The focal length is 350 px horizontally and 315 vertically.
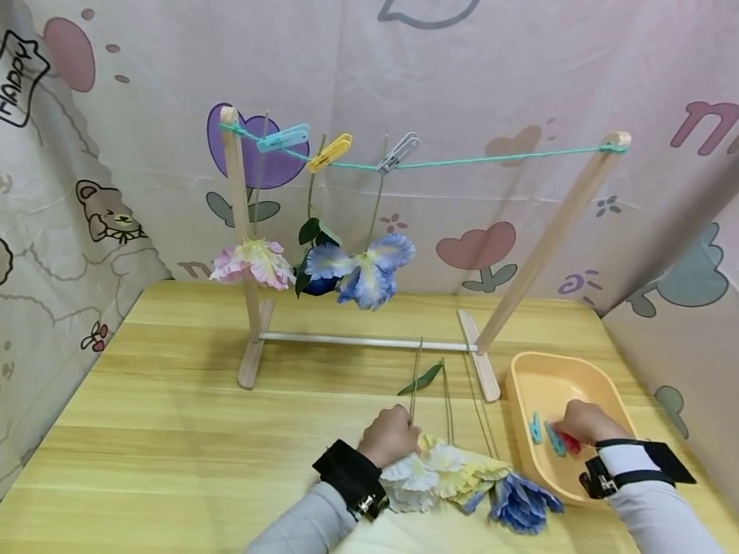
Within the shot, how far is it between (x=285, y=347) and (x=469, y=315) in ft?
1.248

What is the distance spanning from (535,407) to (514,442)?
0.293ft

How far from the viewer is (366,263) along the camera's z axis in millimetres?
482

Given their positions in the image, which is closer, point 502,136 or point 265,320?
point 502,136

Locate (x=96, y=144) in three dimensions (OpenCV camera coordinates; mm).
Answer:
(-386, -207, 471)

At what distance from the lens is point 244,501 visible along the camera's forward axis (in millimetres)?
450

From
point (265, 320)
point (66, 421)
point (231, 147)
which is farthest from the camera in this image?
point (265, 320)

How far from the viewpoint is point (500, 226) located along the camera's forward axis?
65.9 centimetres

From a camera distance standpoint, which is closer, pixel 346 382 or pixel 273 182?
pixel 273 182

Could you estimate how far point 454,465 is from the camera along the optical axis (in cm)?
48.0

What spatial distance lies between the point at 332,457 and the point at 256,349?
278 millimetres

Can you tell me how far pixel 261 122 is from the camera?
1.549ft

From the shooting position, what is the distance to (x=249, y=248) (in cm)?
44.5

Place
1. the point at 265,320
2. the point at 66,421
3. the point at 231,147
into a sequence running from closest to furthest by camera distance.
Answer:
the point at 231,147 → the point at 66,421 → the point at 265,320

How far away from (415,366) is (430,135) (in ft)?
1.403

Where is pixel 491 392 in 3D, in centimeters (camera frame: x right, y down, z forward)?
(21.0, 22.1, 62.7)

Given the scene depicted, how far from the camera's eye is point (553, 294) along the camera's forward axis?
83.2 centimetres

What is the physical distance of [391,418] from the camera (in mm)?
509

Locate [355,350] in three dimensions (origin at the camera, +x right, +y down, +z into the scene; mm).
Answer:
(-28, 153, 664)

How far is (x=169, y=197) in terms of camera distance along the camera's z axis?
0.545 metres

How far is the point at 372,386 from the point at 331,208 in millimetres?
345

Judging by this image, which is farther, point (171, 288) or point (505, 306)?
point (171, 288)

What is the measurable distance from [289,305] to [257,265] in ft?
0.987
